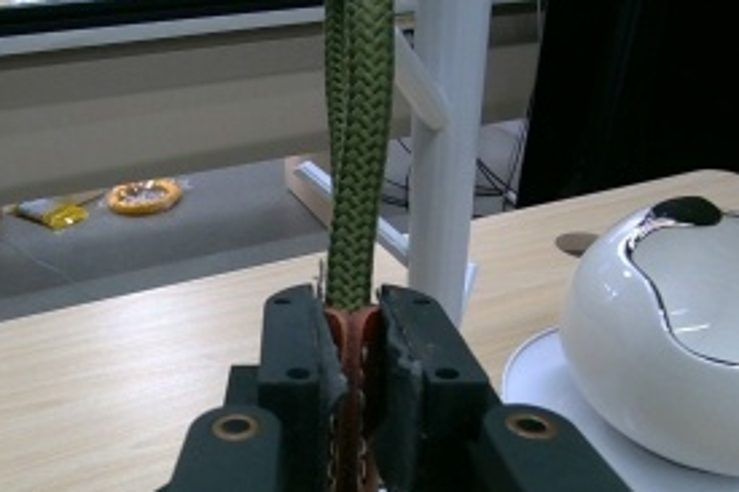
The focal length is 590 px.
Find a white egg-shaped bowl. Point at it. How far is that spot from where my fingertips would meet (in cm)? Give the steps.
Where the fingertips would meet: at (350, 332), depth ≈ 11.4 cm
White egg-shaped bowl: at (713, 321), depth ≈ 30.3 cm
Ahead = object depth − fingertip depth = 30.3 − 11.4 = 18.9 cm
Right of the fingertips ≈ 20.7 cm
Down from the fingertips ≈ 0.7 cm
Total distance = √(ahead² + right² + down²) = √(18.9² + 20.7² + 0.7²) = 28.0 cm
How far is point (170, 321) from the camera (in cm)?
41.8
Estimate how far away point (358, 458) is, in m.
0.096
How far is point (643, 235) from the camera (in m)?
0.255
